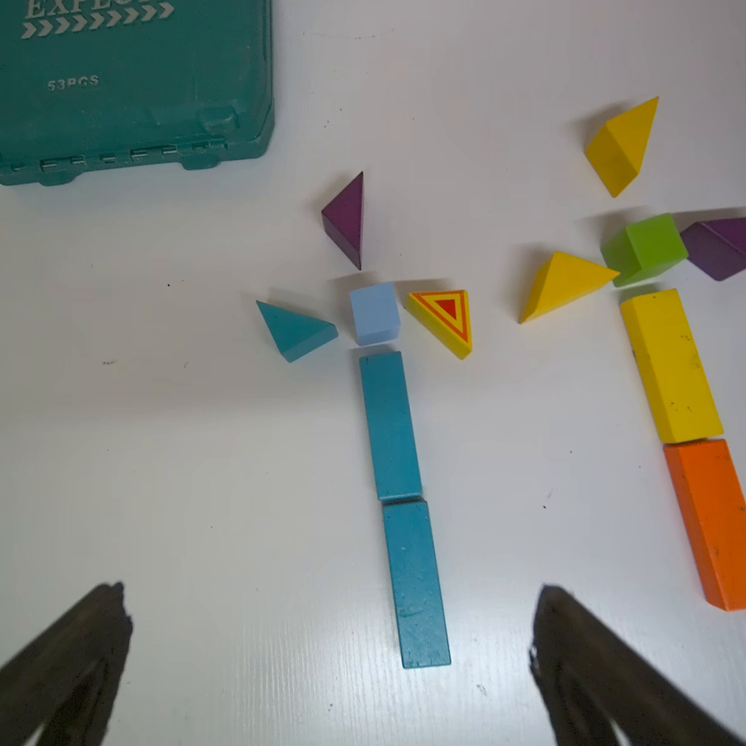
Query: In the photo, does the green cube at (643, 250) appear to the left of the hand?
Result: No.
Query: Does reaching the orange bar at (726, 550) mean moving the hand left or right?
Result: It's right for the orange bar at (726, 550).
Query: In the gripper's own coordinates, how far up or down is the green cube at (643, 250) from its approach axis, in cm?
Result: The up/down move of the end effector in its own frame that lines it up with the green cube at (643, 250) is 3.4 cm up.
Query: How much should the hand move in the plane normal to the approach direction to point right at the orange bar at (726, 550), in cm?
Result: Move 23.3 cm to the right and 11.0 cm down.
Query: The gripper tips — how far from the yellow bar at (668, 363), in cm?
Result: Approximately 28.0 cm.
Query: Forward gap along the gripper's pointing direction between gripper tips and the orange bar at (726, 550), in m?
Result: 0.111 m or so.
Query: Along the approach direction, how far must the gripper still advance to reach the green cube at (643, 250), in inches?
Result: Still 8.0 in.
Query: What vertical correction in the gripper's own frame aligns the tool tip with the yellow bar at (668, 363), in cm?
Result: The up/down offset of the yellow bar at (668, 363) from the tool axis, in the gripper's frame, is 2.7 cm down.
